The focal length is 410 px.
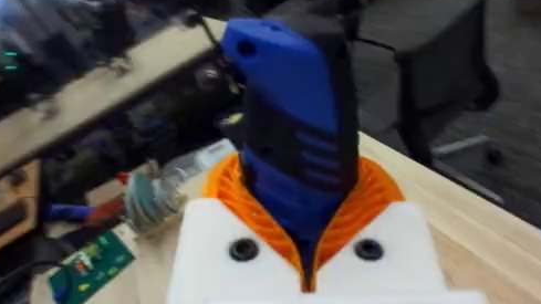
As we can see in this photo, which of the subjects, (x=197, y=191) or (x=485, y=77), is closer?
(x=197, y=191)

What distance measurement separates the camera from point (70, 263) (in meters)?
0.93

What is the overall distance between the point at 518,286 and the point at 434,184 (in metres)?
0.23

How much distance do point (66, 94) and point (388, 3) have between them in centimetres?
297.9

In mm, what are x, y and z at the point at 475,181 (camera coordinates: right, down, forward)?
(956, 140, 1839)

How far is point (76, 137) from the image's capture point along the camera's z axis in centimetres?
225.7

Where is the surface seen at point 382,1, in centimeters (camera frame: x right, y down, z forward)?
(114.7, -154.7, 406.0)

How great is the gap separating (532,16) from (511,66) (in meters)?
0.75

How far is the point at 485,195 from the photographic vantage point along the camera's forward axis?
1739 mm

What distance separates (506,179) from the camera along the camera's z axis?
180.6cm

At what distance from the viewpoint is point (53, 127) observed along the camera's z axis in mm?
2373

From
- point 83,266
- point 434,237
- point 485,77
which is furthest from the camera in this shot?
point 485,77

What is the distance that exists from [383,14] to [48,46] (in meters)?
3.21

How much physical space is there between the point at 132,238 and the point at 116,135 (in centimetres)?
224.0

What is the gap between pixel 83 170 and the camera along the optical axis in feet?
9.61

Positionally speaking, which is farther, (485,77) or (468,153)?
(468,153)

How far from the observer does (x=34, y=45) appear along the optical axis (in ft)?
13.76

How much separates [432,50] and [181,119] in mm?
2259

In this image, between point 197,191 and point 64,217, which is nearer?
point 197,191

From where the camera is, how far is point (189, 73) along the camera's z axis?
7.914 ft

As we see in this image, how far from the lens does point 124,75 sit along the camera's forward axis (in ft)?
8.82

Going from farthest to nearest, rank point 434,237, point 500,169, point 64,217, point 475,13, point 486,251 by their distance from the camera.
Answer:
point 500,169, point 64,217, point 475,13, point 434,237, point 486,251

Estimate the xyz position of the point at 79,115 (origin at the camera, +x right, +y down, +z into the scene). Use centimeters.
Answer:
(-108.0, -20.8, 235.9)
